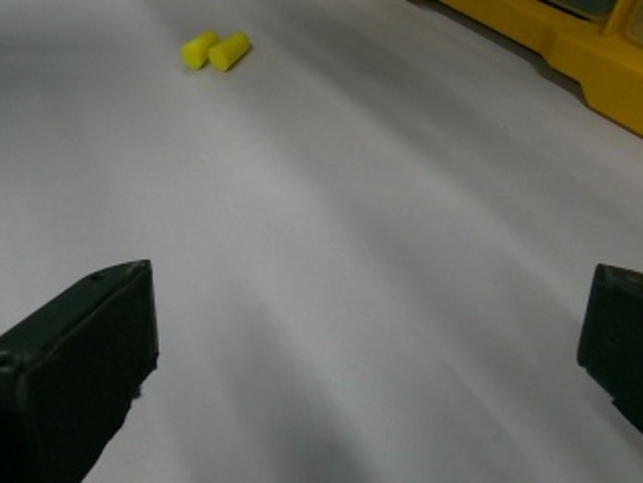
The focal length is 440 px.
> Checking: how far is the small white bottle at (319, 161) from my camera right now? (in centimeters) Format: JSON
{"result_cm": null}
> i need the depth for point (272, 236)
(in centimeters) Format: JSON
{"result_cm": 16.5}
> Give the pixel coordinates of any plugs. Format: JSON
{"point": [216, 49]}
